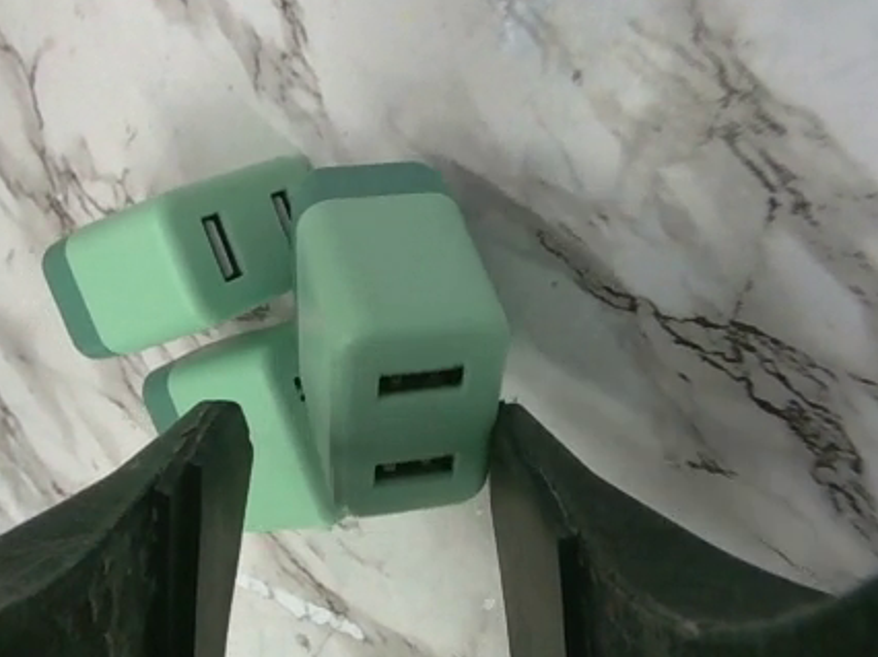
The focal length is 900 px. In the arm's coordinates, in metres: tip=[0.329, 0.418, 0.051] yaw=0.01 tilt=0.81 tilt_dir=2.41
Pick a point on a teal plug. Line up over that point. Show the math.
Teal plug: pixel (170, 266)
Spot straight below the gripper: (365, 421)
Offset right in the picture: about -0.038 m
Offset up in the picture: about 0.021 m
Picture right, in the arm's axes = (cos(yaw), sin(yaw)) = (cos(0.01), sin(0.01)) = (1.000, 0.010)
Picture up, in the arm's axes = (-sin(yaw), cos(yaw)) = (-0.010, 1.000)
Move = offset right * picture right + offset up * picture up = -0.038 * (1.000, 0.010) + 0.021 * (-0.010, 1.000) = (-0.038, 0.021) m
New position = tip + move = (0.329, 0.418) + (-0.038, 0.021) = (0.291, 0.439) m
Distance to move = sqrt((-0.038)^2 + 0.021^2) = 0.043 m
Lined up already (within 0.02 m)? 0.043 >= 0.02, so no
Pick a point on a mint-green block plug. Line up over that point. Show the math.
Mint-green block plug: pixel (400, 318)
Spot straight below the gripper: (365, 421)
Offset right in the picture: about 0.015 m
Offset up in the picture: about 0.025 m
Picture right, in the arm's axes = (cos(yaw), sin(yaw)) = (cos(0.01), sin(0.01)) = (1.000, 0.010)
Picture up, in the arm's axes = (-sin(yaw), cos(yaw)) = (-0.010, 1.000)
Move = offset right * picture right + offset up * picture up = 0.015 * (1.000, 0.010) + 0.025 * (-0.010, 1.000) = (0.015, 0.025) m
New position = tip + move = (0.329, 0.418) + (0.015, 0.025) = (0.344, 0.443) m
Distance to move = sqrt(0.015^2 + 0.025^2) = 0.029 m
Lined up already (within 0.02 m)? 0.029 >= 0.02, so no
